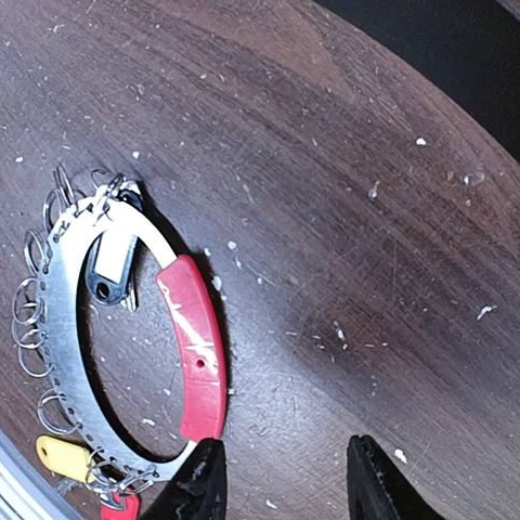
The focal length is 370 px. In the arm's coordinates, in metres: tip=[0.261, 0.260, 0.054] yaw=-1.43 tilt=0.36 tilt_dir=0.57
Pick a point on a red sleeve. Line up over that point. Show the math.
Red sleeve: at (195, 358)
Where the gripper would land: (303, 389)
Error right in the image ≈ -0.039 m
Error up in the image ≈ 0.014 m
Image right, in the arm's axes = (cos(yaw), sin(yaw)) = (cos(-1.43), sin(-1.43)) = (0.140, -0.990)
Image up, in the arm's axes = (-sin(yaw), cos(yaw)) = (0.990, 0.140)
Move = error right · image right + error up · image up = -0.039 · (0.140, -0.990) + 0.014 · (0.990, 0.140) = (0.008, 0.041) m
Target = tip + move = (0.261, 0.260) + (0.008, 0.041) = (0.269, 0.301) m
Length of the move = √(0.008² + 0.041²) = 0.042 m
Lined up to begin with (within 0.02 m)? 0.042 ≥ 0.02, so no
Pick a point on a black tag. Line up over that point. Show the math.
Black tag: at (109, 271)
Where the gripper would land: (303, 389)
Error right in the image ≈ -0.077 m
Error up in the image ≈ 0.046 m
Image right, in the arm's axes = (cos(yaw), sin(yaw)) = (cos(-1.43), sin(-1.43)) = (0.140, -0.990)
Image up, in the arm's axes = (-sin(yaw), cos(yaw)) = (0.990, 0.140)
Move = error right · image right + error up · image up = -0.077 · (0.140, -0.990) + 0.046 · (0.990, 0.140) = (0.035, 0.083) m
Target = tip + move = (0.261, 0.260) + (0.035, 0.083) = (0.296, 0.343) m
Length of the move = √(0.035² + 0.083²) = 0.090 m
Lined up to begin with (within 0.02 m)? 0.090 ≥ 0.02, so no
